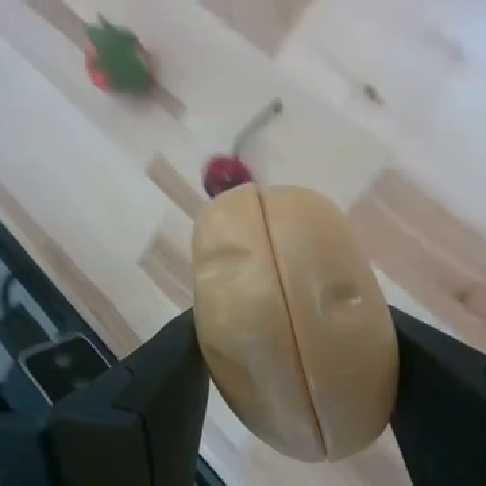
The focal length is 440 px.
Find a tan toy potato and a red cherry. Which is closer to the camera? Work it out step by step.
Tan toy potato: at (293, 317), depth ≈ 7.4 cm
Red cherry: at (227, 174), depth ≈ 20.2 cm
Comparison: 7.4 < 20.2
Closer to the camera: tan toy potato
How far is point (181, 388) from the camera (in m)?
0.075
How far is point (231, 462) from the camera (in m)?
0.231
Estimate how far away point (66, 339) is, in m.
0.245
